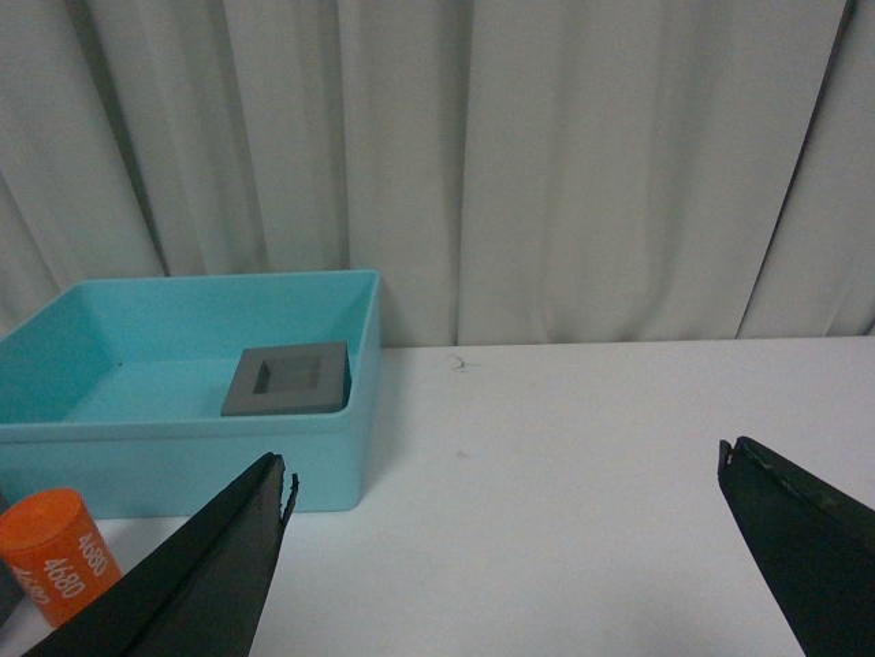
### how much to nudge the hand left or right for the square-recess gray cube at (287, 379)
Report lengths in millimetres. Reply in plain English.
The arm's lateral step to align the jaws with the square-recess gray cube at (287, 379) is 135 mm to the left.

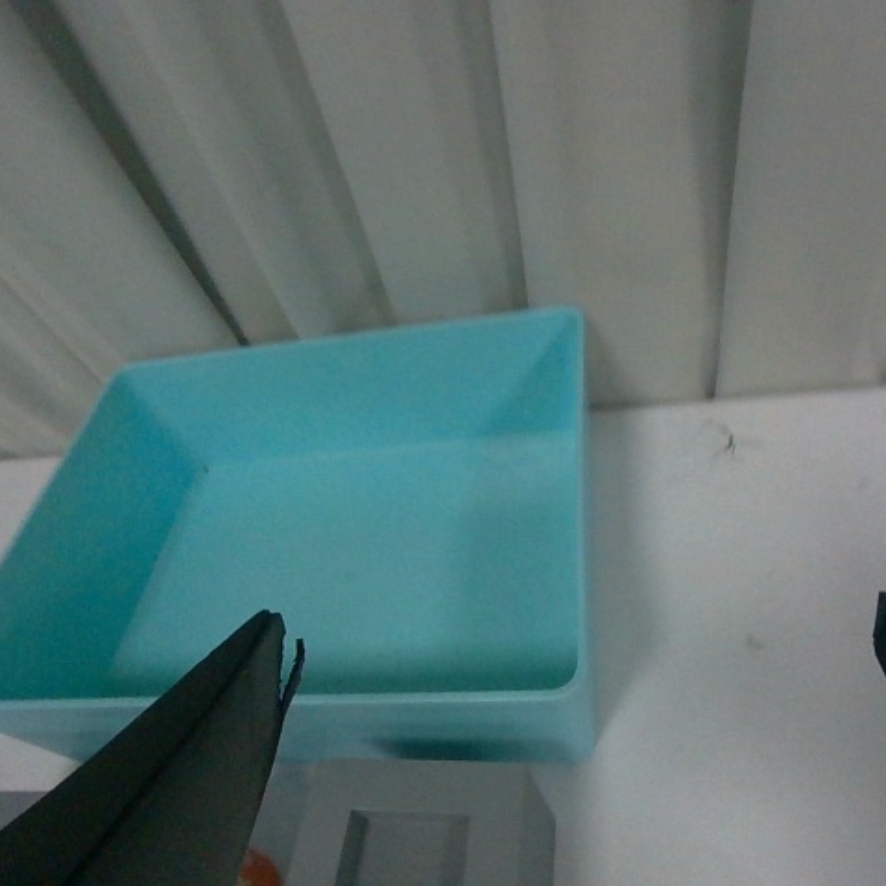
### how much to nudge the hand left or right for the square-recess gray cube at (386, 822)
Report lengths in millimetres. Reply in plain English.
The arm's lateral step to align the jaws with the square-recess gray cube at (386, 822) is 51 mm to the left.

